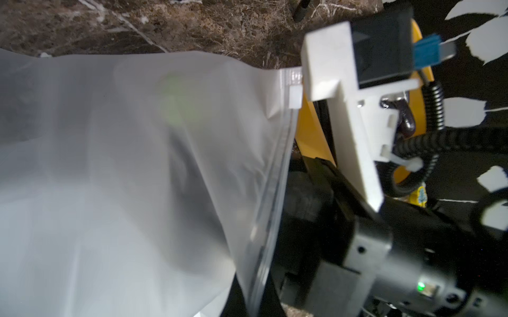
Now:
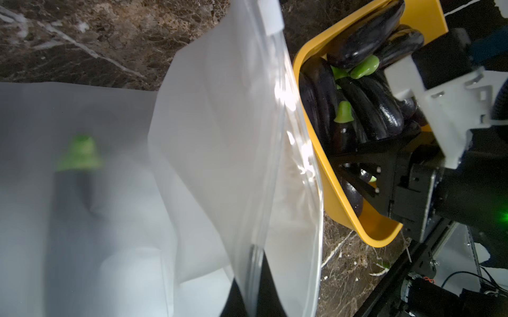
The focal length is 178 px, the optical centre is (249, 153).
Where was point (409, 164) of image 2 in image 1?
moved
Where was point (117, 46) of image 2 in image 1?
[167, 38]
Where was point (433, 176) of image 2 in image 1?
moved
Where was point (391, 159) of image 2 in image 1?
moved
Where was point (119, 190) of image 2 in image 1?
[159, 150]
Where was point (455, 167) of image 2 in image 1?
moved
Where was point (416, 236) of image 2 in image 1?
moved
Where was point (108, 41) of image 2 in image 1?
[161, 33]
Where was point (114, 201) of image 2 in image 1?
[155, 158]
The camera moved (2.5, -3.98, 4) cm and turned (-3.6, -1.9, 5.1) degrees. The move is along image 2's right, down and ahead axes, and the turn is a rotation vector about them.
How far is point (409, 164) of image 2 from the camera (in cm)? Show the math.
Match in image 1: it moved, so can't triangulate
Estimated depth ≈ 14.8 cm
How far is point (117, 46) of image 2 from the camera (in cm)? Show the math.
Match in image 1: (167, 38)
Lens distortion: small, but non-square pixels can throw off triangulation
Estimated depth ≈ 17.7 cm
